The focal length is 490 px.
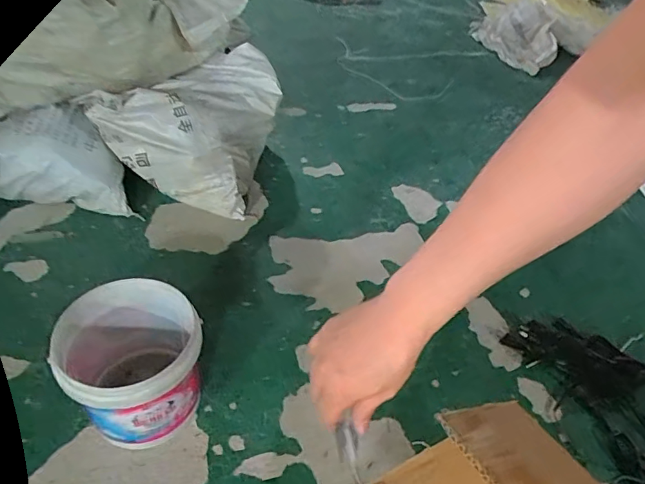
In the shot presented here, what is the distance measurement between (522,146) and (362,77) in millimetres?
1631

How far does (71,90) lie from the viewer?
108.9cm

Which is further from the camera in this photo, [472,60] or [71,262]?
[472,60]

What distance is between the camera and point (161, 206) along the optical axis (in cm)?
122.0

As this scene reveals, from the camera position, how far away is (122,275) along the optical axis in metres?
1.050

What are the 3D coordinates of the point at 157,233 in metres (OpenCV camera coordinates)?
(-0.393, -0.019, 1.158)

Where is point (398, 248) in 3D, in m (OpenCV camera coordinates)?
(0.184, 0.016, 1.176)

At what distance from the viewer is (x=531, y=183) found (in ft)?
1.014

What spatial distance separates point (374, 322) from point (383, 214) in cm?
93.3

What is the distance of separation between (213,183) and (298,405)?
1.881ft

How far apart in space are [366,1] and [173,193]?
1.656 metres

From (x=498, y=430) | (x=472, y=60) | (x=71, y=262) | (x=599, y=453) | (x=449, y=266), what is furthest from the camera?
(x=472, y=60)

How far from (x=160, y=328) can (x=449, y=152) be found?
105.8cm

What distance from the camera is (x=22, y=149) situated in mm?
1035

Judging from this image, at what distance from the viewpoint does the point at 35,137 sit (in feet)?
3.416

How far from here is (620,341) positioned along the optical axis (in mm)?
1025

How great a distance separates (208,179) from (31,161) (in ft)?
1.225

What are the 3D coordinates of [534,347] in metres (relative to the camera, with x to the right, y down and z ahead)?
(0.433, 0.215, 0.996)

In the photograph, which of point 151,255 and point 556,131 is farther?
point 151,255

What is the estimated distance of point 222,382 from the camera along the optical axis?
887 millimetres

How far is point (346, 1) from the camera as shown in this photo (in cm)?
231.3

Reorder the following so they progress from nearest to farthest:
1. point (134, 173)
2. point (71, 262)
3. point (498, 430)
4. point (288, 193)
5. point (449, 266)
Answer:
point (449, 266) → point (498, 430) → point (71, 262) → point (134, 173) → point (288, 193)
